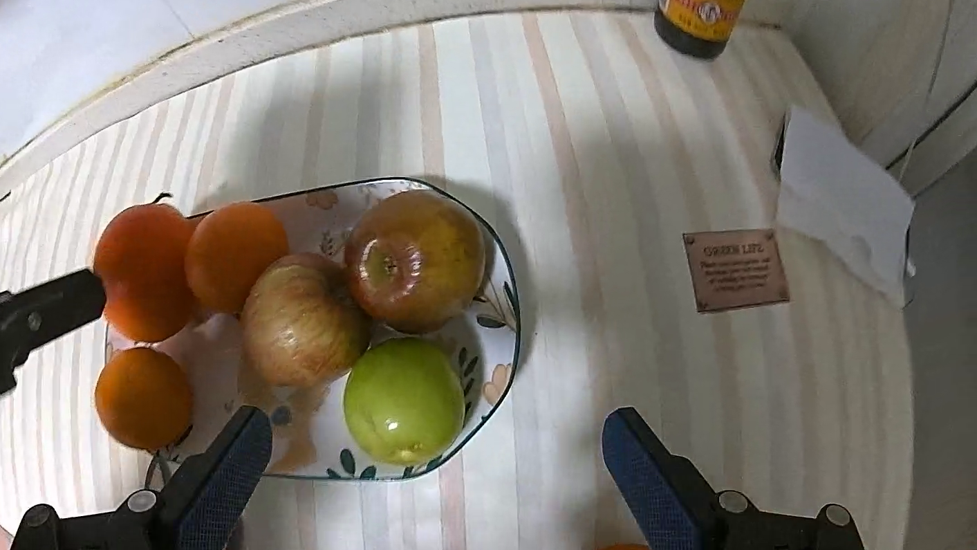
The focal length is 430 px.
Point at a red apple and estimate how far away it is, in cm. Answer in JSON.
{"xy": [415, 258], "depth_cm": 17.1}
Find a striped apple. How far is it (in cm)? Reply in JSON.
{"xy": [304, 320], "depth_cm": 17.2}
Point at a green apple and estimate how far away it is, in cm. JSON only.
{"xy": [404, 400], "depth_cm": 16.4}
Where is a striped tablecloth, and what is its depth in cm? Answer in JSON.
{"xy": [612, 168], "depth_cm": 23.7}
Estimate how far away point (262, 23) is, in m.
0.27
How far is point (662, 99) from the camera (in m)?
0.24
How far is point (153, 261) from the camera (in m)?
0.19
